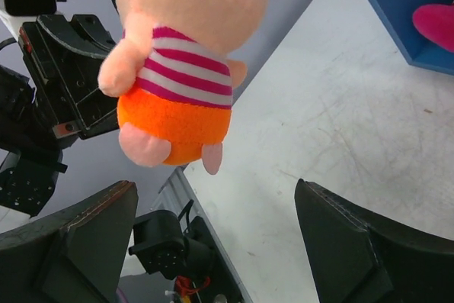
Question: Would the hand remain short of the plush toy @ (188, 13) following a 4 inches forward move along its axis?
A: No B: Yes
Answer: A

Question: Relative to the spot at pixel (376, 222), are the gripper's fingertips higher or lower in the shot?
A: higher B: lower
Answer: A

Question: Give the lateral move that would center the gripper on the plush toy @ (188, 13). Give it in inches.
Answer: Left 0.5 inches

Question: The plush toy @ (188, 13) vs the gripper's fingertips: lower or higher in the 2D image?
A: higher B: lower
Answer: A

